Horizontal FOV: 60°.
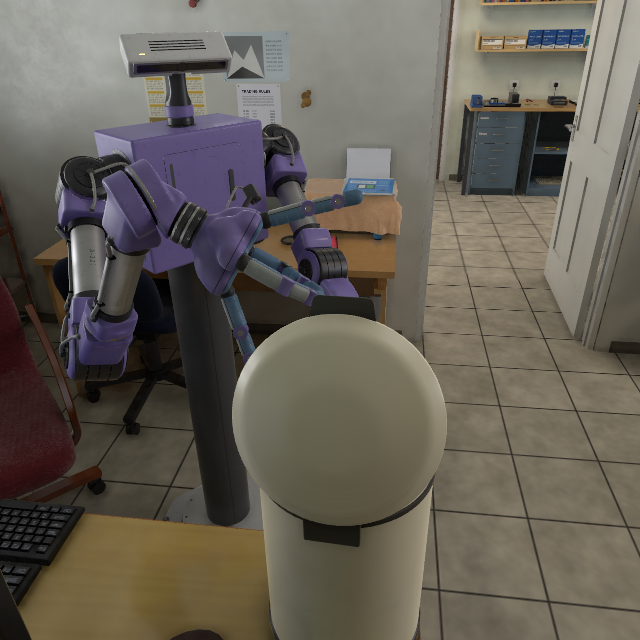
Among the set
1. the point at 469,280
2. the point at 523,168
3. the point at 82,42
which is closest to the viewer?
the point at 82,42

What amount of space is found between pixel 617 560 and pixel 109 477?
1910mm

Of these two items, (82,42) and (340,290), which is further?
(82,42)

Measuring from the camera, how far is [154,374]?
2640mm

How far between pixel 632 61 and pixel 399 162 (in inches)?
44.80

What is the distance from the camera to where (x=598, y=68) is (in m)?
3.05

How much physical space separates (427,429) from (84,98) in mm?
2758

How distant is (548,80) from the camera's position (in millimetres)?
5584

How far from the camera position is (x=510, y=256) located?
13.850ft

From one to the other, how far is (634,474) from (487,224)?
3040 millimetres

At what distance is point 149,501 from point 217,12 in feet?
6.92

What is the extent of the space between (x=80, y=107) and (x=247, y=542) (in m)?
2.48

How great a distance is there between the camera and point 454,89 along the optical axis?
573.5 cm

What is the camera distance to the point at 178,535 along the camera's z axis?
107.3 centimetres

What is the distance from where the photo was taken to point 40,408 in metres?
1.78

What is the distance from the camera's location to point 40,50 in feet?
8.66

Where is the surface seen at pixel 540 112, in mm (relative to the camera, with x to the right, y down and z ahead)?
(2080, -1958, 5207)

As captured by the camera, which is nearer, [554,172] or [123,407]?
[123,407]

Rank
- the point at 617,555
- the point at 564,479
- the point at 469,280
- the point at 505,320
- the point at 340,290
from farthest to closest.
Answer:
the point at 469,280 → the point at 505,320 → the point at 564,479 → the point at 617,555 → the point at 340,290

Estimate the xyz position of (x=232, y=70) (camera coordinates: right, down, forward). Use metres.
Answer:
(-0.408, -1.162, 2.571)

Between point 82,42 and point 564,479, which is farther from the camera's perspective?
point 82,42

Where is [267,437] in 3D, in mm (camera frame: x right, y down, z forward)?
(-60, 133, 626)

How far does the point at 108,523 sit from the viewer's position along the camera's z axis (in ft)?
3.62
